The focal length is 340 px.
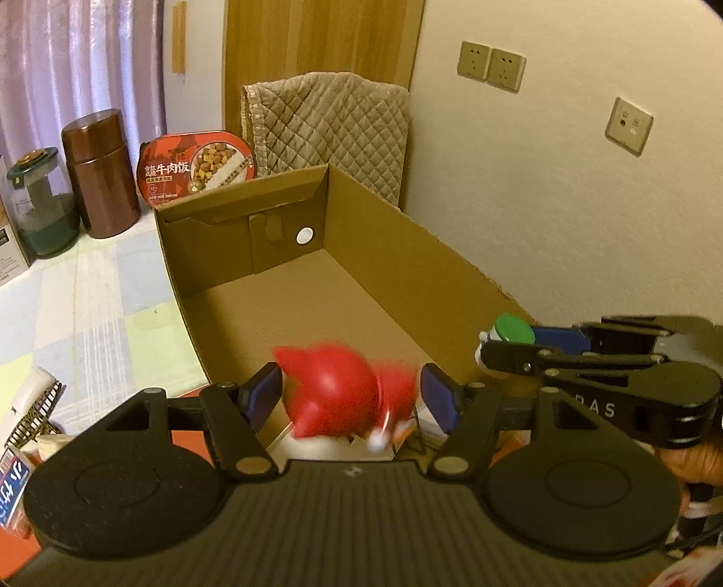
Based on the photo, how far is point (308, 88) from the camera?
589mm

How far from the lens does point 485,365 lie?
199mm

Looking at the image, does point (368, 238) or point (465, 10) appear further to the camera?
point (465, 10)

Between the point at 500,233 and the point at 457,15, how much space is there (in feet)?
1.859

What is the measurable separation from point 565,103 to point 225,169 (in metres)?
0.666

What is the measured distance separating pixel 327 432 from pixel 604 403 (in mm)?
114

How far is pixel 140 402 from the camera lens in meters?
0.078

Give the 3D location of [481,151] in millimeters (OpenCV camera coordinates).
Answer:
(307, -328, 722)

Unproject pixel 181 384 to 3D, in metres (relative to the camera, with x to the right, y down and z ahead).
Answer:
(-0.174, 0.098, 0.299)

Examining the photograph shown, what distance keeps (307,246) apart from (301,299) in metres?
0.086

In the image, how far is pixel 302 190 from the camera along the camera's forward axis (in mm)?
383

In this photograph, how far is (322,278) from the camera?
43.3cm

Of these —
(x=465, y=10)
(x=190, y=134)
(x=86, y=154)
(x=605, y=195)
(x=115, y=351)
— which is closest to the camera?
(x=115, y=351)

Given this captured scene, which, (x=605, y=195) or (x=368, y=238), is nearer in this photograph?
(x=368, y=238)

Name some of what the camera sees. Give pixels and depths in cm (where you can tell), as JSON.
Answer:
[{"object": "brown canister", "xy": [102, 174], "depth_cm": 39.0}, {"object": "glass jar", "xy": [39, 203]}, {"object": "red figurine", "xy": [337, 398], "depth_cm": 12.3}, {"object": "red meal bowl", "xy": [197, 165], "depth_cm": 48.4}, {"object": "open cardboard box", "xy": [452, 253], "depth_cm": 28.3}]

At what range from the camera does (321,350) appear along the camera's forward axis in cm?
13.5

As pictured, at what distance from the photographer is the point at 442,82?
0.718 metres

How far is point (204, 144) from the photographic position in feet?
1.551
